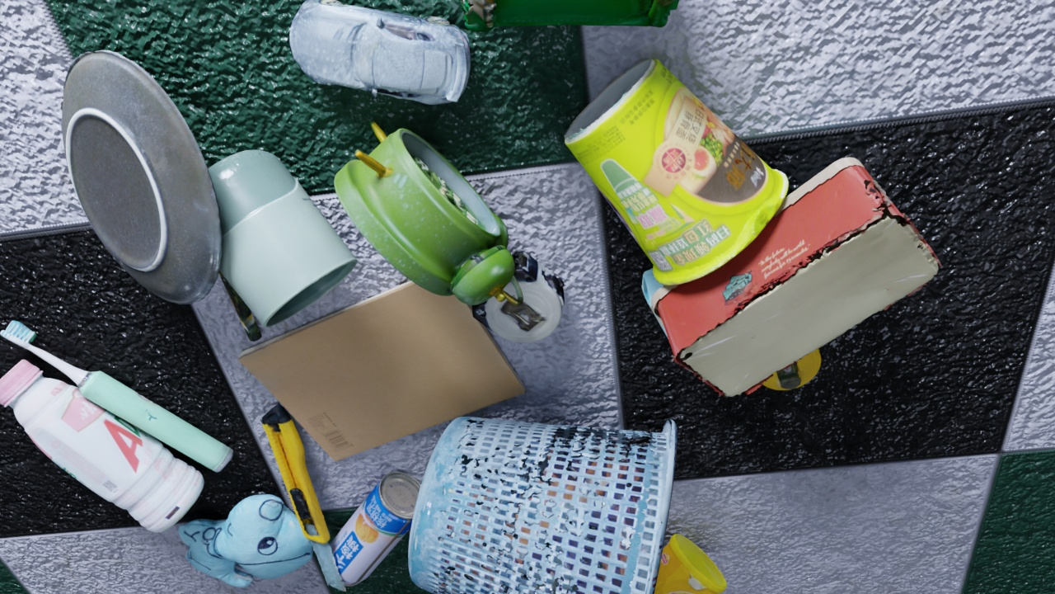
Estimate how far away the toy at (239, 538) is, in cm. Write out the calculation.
Opposite edges: (193, 566), (298, 521)
Real size ≈ 11.9 cm
Size in pixels = √((298 − 193)² + (566 − 521)²) = 114 px
Focal length ≈ 760 px
Distance from the camera = focal length × real size ÷ size in pixels = 760 × 11.9 ÷ 114 = 79.3 cm
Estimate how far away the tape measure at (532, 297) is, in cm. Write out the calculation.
Opposite edges: (550, 272), (499, 337)
Real size ≈ 6.7 cm
Size in pixels = √((550 − 499)² + (337 − 272)²) = 83 px
Distance from the camera = focal length × real size ÷ size in pixels = 760 × 6.7 ÷ 83 = 61.3 cm
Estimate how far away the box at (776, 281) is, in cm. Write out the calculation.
Opposite edges: (673, 359), (909, 220)
Real size ≈ 18.4 cm
Size in pixels = √((909 − 673)² + (359 − 220)²) = 274 px
Distance from the camera = focal length × real size ÷ size in pixels = 760 × 18.4 ÷ 274 = 51.0 cm
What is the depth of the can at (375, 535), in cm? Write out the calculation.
Opposite edges: (417, 480), (339, 573)
Real size ≈ 12.3 cm
Size in pixels = √((417 − 339)² + (573 − 480)²) = 121 px
Distance from the camera = focal length × real size ÷ size in pixels = 760 × 12.3 ÷ 121 = 77.3 cm
